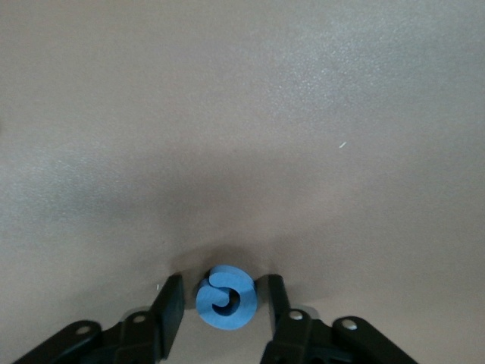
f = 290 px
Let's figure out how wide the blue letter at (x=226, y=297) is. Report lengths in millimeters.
31 mm

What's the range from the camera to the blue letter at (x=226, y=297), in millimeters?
146 mm

